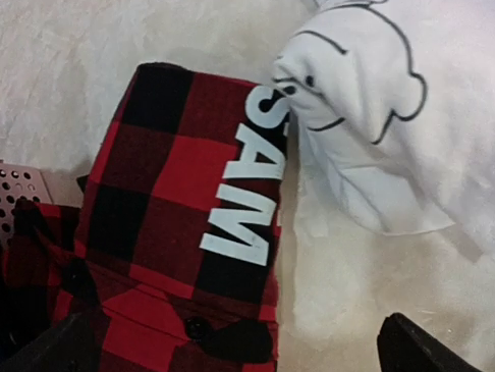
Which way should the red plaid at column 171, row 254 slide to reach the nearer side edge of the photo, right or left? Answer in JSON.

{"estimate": "left"}

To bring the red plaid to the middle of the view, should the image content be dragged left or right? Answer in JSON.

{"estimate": "right"}

